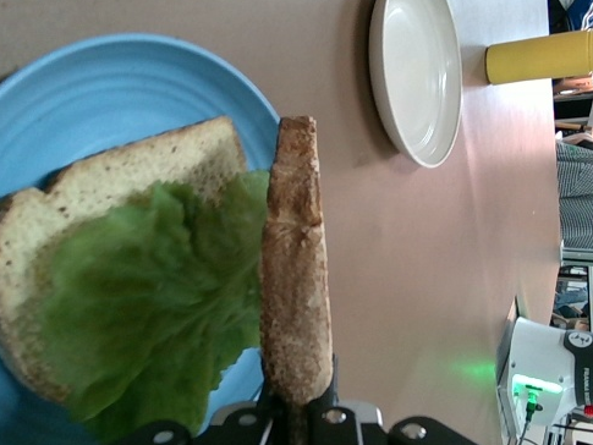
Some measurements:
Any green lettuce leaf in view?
Yes
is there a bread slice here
Yes
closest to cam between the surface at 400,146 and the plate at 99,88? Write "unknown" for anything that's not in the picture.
The plate at 99,88
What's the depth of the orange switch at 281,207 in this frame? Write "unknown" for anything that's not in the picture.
unknown
